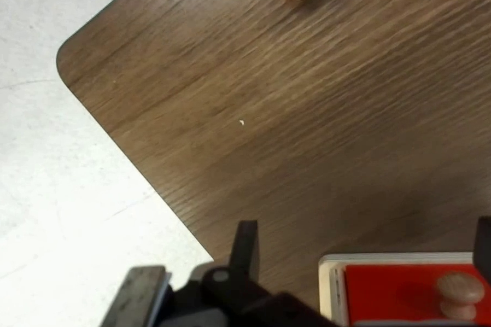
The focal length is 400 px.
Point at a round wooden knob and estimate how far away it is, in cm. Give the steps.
Location: (460, 286)
Edge pixels: (442, 296), (483, 296)
Size in pixels = 483 - 442 = 41 px
True size ≈ 2.0 cm
Distance from the camera = focal length * true size / size in pixels = 400 * 2.0 / 41 = 19.5 cm
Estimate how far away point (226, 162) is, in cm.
25.4
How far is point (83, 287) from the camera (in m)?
1.225
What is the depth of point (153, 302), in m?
0.102
